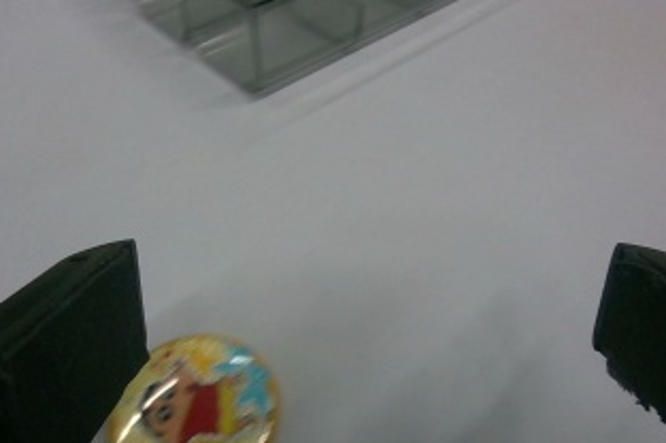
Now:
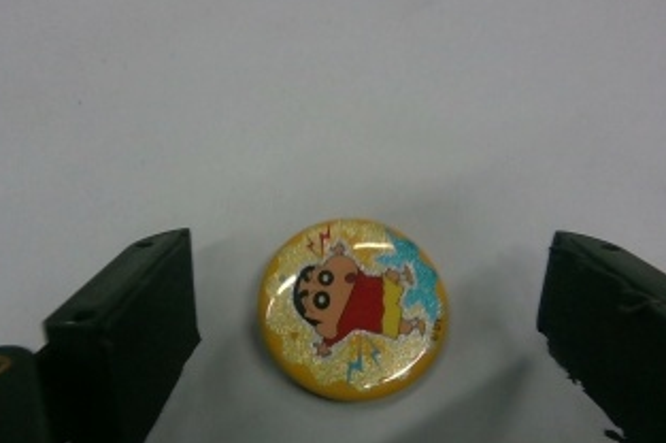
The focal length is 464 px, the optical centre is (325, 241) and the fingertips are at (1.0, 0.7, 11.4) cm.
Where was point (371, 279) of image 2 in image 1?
[208, 387]
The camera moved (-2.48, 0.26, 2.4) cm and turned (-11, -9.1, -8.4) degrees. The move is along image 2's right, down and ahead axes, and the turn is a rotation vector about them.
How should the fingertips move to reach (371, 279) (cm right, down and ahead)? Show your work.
In image 1: (208, 387)
Lens distortion: small
With the camera's turn undone = (208, 387) rotated by (11, 9.1, 8.4) degrees = (274, 279)
Shift in x = 274 - 371 = -97 px
Pixels from centre = 274 - 325 = -51 px
Depth = (focal length · move right - pixels from centre · move ahead) / shift = (464 · (-2.48) - (-51) · 2.4) / (-97) = (-1150.72 - (-122.4)) / (-97) = -1028.32 / (-97) = 10.6 cm
Right of the camera = (x - centre x) · depth / focal length = (371 - 325) · 10.6 / 464 = 1.1 cm
Down from the camera = (y - centre y) · depth / focal length = (279 - 241) · 10.6 / 464 = 0.9 cm
Offset = (right, down, depth) - fingertips = (1.1, 0.9, 10.6) - (1.0, 0.7, 11.4) = (0.1, 0.2, -0.8) cm
Between the fingers? yes
